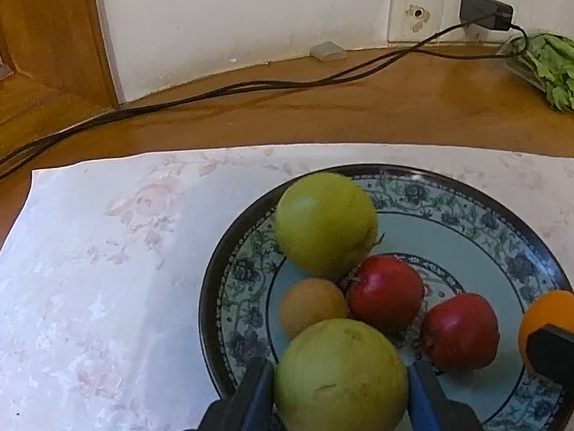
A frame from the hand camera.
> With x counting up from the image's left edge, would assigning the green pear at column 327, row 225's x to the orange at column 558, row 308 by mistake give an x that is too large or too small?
too small
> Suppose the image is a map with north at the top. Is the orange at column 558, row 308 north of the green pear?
no
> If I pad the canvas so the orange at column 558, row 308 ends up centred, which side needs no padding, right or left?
left
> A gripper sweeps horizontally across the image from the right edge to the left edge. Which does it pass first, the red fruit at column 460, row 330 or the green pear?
the red fruit
